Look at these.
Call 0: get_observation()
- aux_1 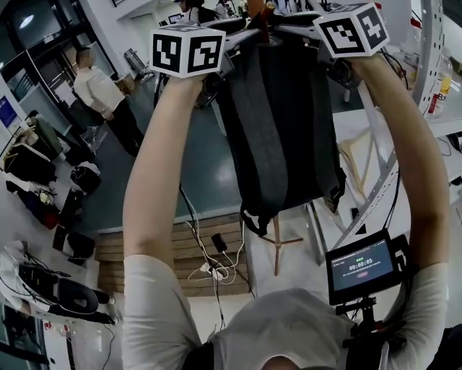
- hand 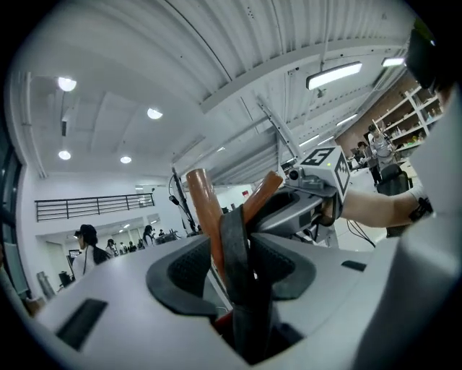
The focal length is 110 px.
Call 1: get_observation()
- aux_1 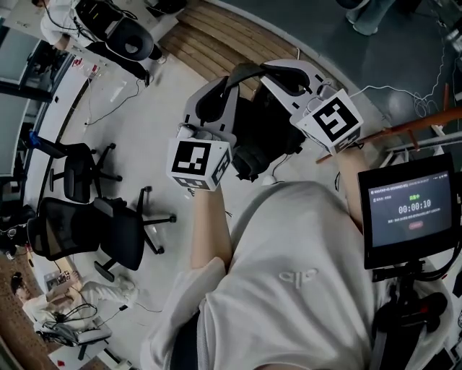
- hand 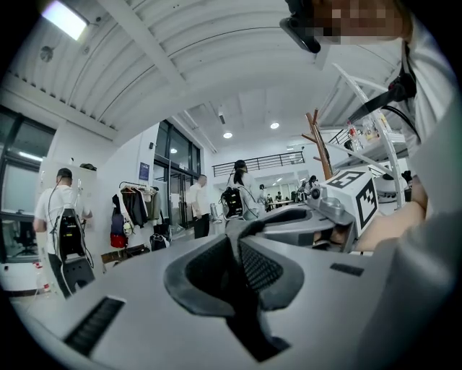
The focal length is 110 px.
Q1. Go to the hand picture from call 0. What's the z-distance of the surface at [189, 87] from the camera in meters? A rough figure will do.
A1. ~0.90 m

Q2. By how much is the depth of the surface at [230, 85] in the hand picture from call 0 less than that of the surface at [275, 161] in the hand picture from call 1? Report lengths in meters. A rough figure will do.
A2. 5.10 m

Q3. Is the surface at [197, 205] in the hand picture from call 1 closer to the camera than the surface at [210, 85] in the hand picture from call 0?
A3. no

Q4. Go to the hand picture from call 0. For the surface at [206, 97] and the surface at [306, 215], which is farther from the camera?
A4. the surface at [206, 97]

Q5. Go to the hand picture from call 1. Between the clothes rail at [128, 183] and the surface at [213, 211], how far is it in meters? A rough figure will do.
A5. ~4.78 m

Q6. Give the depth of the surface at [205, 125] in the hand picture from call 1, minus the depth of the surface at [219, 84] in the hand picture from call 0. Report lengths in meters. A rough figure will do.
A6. 3.93 m

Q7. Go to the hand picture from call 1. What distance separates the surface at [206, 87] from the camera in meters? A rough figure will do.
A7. ~1.10 m

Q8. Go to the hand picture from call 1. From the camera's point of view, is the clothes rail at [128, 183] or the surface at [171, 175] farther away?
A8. the surface at [171, 175]

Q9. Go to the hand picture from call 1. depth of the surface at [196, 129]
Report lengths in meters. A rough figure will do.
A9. ~4.72 m

